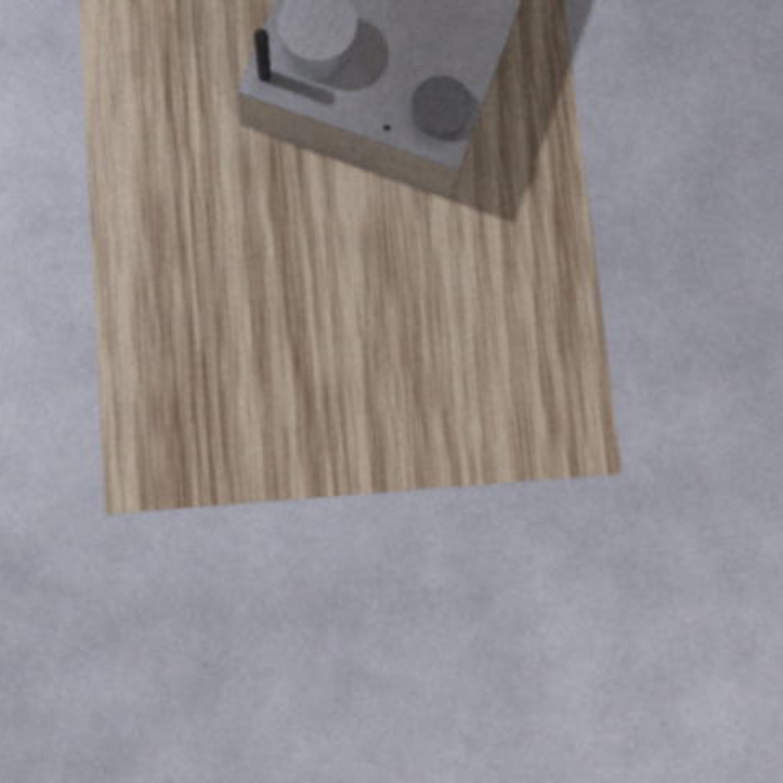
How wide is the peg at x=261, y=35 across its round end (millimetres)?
about 9mm

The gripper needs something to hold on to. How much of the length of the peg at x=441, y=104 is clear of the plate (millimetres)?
about 9mm

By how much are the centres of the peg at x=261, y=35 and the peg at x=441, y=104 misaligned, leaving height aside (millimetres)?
about 118mm

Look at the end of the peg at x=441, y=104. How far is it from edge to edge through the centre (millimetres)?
about 40mm

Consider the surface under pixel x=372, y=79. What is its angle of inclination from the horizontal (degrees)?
about 0°

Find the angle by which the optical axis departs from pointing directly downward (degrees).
about 11°

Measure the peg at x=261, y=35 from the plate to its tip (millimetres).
about 58mm

